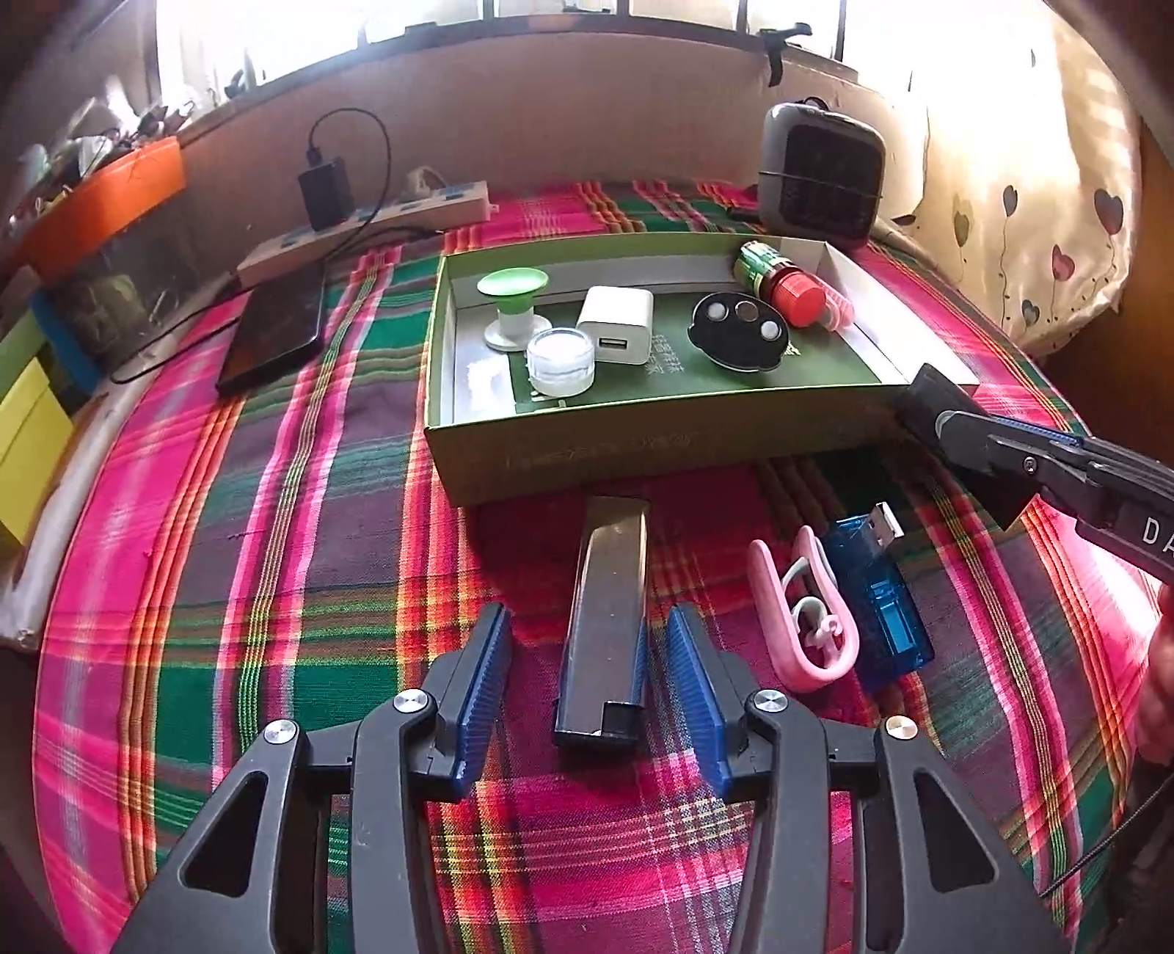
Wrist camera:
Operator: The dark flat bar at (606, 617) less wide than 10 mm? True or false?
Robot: false
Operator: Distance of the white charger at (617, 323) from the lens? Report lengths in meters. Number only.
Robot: 0.18
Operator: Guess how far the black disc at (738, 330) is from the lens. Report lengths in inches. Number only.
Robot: 7
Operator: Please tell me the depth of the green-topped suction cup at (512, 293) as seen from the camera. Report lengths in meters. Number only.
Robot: 0.18
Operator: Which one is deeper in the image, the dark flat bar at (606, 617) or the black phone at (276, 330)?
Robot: black phone
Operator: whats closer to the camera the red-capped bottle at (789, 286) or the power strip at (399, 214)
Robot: red-capped bottle
